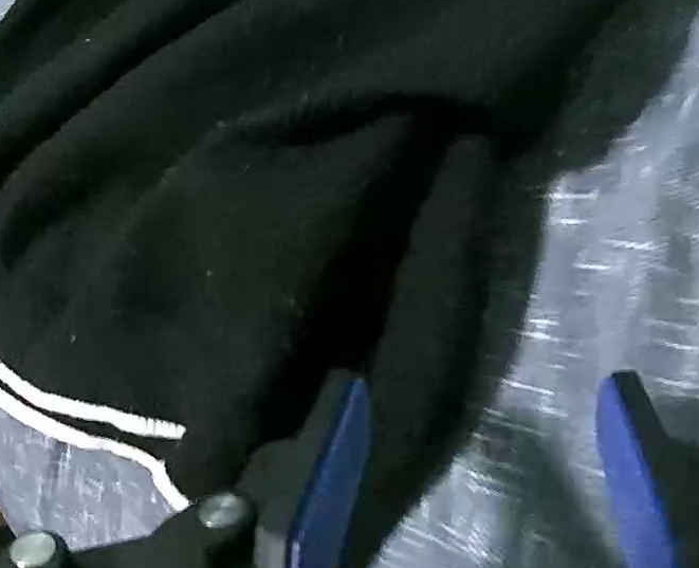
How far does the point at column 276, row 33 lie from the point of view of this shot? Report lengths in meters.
0.187 meters
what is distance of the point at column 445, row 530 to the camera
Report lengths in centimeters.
16.0 centimeters
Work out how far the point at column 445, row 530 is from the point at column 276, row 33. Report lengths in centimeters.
15.0 centimeters
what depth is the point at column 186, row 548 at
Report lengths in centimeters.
7.7 centimeters
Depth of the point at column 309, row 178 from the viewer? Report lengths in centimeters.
16.5 centimeters
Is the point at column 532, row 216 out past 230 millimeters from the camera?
nope
